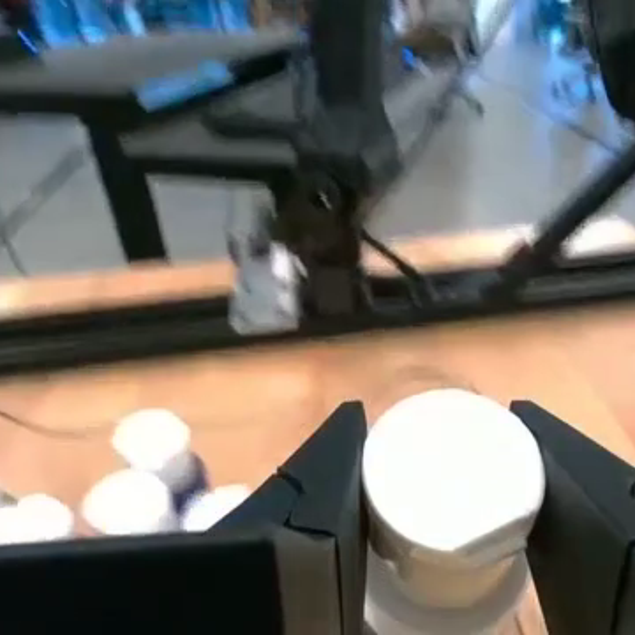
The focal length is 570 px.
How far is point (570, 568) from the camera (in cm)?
7.5
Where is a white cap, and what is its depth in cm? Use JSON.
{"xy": [452, 473], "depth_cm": 8.1}
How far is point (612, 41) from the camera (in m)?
0.302
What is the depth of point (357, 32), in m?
0.376
